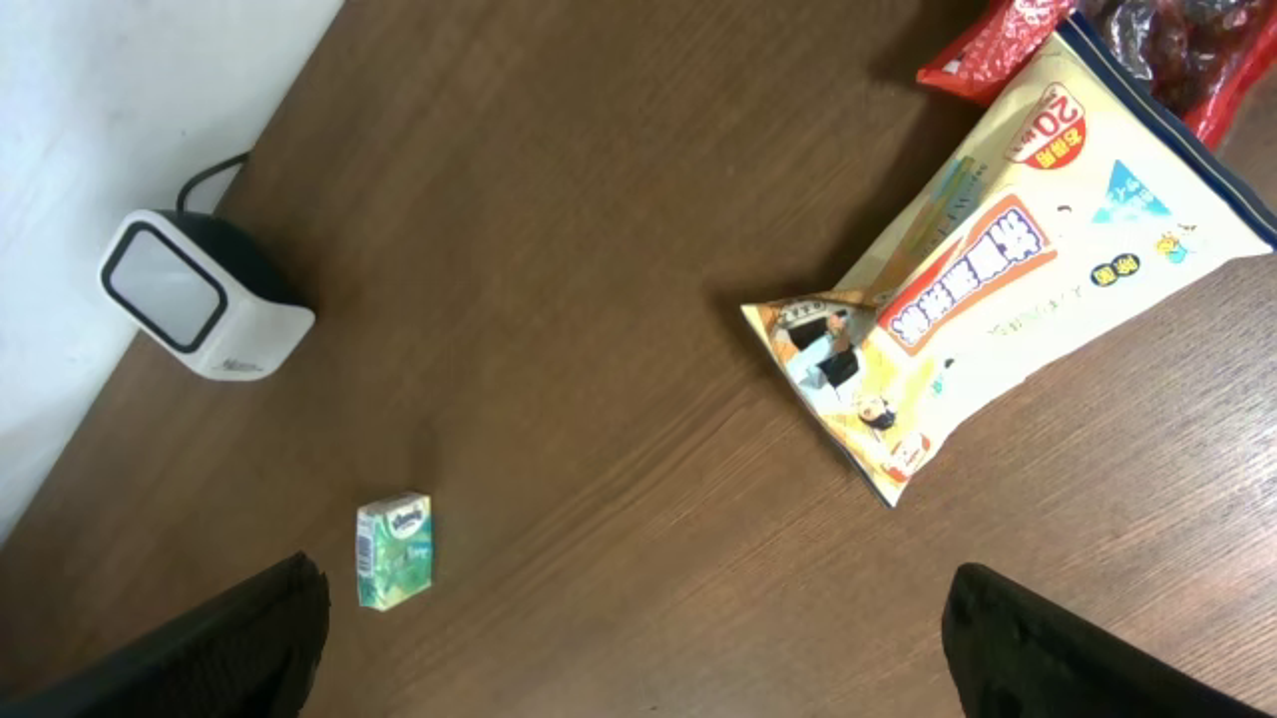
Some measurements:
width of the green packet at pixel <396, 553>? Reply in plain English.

It's about 2.3 inches across.

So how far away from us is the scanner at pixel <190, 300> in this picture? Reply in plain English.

Roughly 18.5 inches from the viewpoint.

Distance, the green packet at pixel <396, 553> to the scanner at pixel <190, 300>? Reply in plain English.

roughly 9.4 inches

